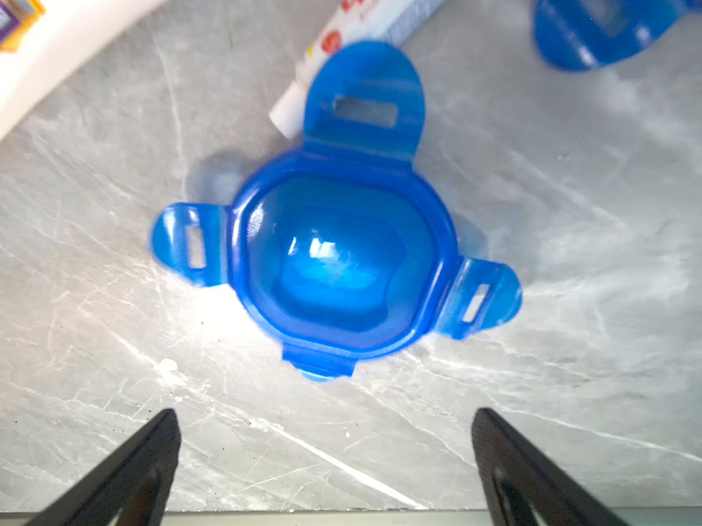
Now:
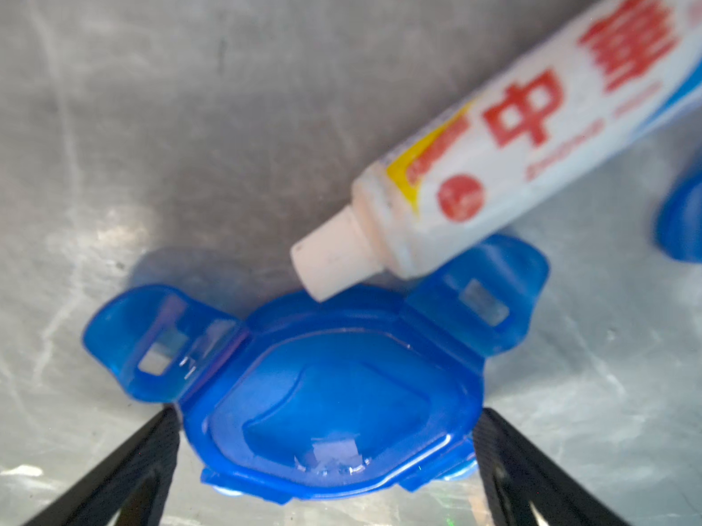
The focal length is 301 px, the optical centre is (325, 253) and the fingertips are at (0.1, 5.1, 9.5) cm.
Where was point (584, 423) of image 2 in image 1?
[605, 274]
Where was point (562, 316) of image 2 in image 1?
[505, 151]
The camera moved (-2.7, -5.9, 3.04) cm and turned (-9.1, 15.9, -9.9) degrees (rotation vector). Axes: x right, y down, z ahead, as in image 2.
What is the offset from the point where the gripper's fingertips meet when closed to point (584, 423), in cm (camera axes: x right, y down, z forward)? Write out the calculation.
Same point in image 1: (605, 274)
Lens distortion: small
With the camera's turn undone = (605, 274) rotated by (9.1, -15.9, 9.9) degrees = (475, 259)
Disparity in y = 259 - 423 = -164 px
Pixels from centre = 259 - 253 = 6 px
Depth = (focal length * move down - pixels from centre * move ahead) / disparity = (301 * (-5.9) - 6 * 3.04) / (-164) = (-1775.9 - 18.24) / (-164) = -1794.14 / (-164) = 10.9 cm
Right of the camera ≈ 9.4 cm
Down from the camera ≈ 5.7 cm
From the fingertips = (right, down, depth) - fingertips = (9.4, 5.7, 10.9) - (0.1, 5.1, 9.5) = (9.3, 0.6, 1.4) cm
Between the fingers? no
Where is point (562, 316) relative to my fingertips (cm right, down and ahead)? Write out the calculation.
Same point in image 1: (505, 151)
Lens distortion: small
With the camera's turn undone = (505, 151) rotated by (9.1, -15.9, 9.9) degrees = (429, 135)
Disparity in y = 135 - 316 = -181 px
Pixels from centre = 135 - 253 = -118 px
Depth = (focal length * move down - pixels from centre * move ahead) / disparity = (301 * (-5.9) - (-118) * 3.04) / (-181) = (-1775.9 - (-358.72)) / (-181) = -1417.18 / (-181) = 7.8 cm
Right of the camera = (x - centre x) * depth / focal length = (562 - 325) * 7.8 / 301 = 6.1 cm
Down from the camera = (y - centre y) * depth / focal length = (316 - 253) * 7.8 / 301 = 1.6 cm
From the fingertips = (right, down, depth) - fingertips = (6.1, 1.6, 7.8) - (0.1, 5.1, 9.5) = (6.0, -3.5, -1.7) cm
Between the fingers? no
